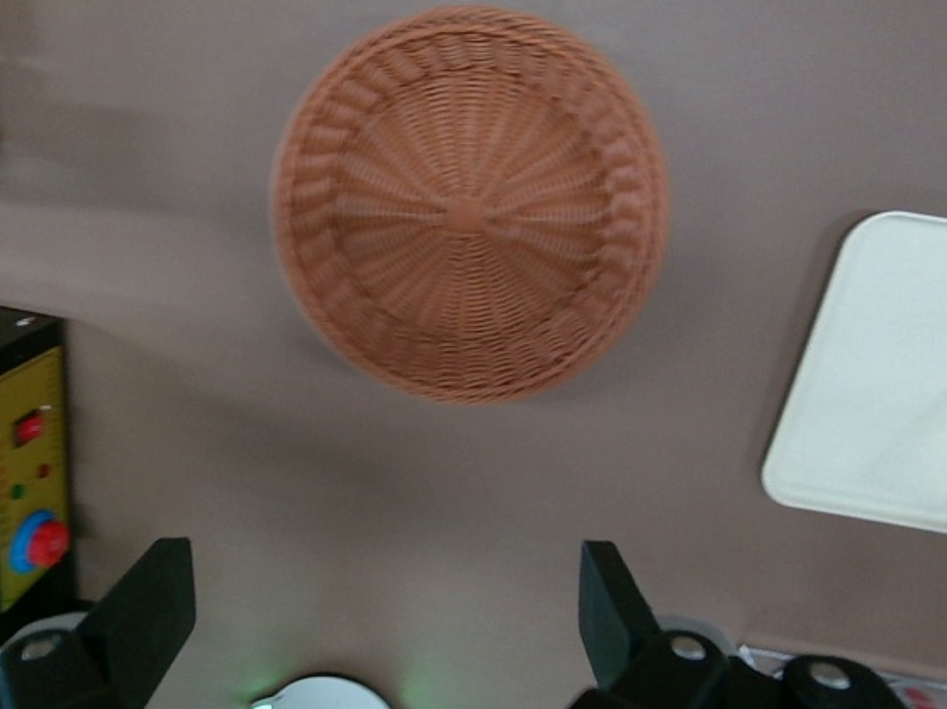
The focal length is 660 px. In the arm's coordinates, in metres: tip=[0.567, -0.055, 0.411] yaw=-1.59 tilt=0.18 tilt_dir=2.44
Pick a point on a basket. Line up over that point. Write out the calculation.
Basket: pixel (472, 177)
Spot straight below the gripper: (477, 259)
Error right in the image ≈ -0.003 m
Error up in the image ≈ 0.065 m
Image right, in the arm's axes = (cos(yaw), sin(yaw)) = (cos(-1.59), sin(-1.59)) = (-0.019, -1.000)
Image up, in the arm's axes = (-sin(yaw), cos(yaw)) = (1.000, -0.019)
Move = error right × image right + error up × image up = -0.003 × (-0.019, -1.000) + 0.065 × (1.000, -0.019) = (0.065, 0.002) m
Goal = tip + move = (0.567, -0.055) + (0.065, 0.002) = (0.632, -0.053) m
Distance to move = √(0.065² + 0.002²) = 0.065 m
Lined up to begin with (within 0.02 m)? 0.065 ≥ 0.02, so no
